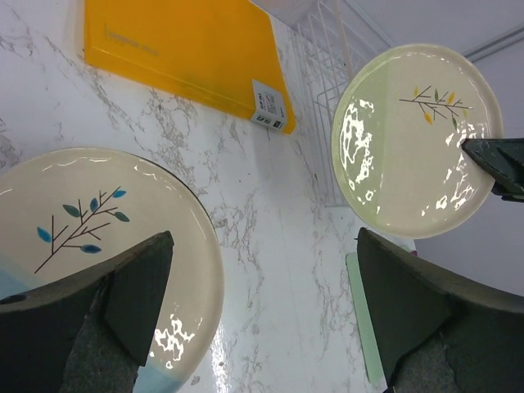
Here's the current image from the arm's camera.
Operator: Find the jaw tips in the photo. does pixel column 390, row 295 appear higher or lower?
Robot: lower
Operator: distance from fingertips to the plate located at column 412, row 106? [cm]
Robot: 27.8 centimetres
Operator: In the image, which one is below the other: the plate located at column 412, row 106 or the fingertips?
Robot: the fingertips
